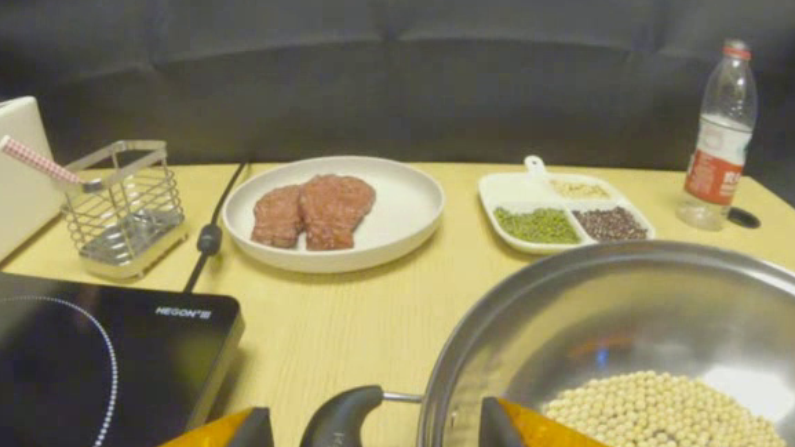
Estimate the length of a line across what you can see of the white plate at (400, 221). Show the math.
Real size ≈ 22.9 cm
Edge pixels: (222, 214), (438, 214)
Size in pixels = 438 - 222 = 216 px
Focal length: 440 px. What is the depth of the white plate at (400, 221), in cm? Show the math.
Depth = focal length · real size / size in pixels = 440 · 22.9 / 216 = 46.6 cm
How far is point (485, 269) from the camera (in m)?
0.385
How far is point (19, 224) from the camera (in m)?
0.432
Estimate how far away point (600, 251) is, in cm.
24.3
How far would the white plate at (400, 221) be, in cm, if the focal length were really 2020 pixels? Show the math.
Depth = focal length · real size / size in pixels = 2020 · 22.9 / 216 = 214.2 cm
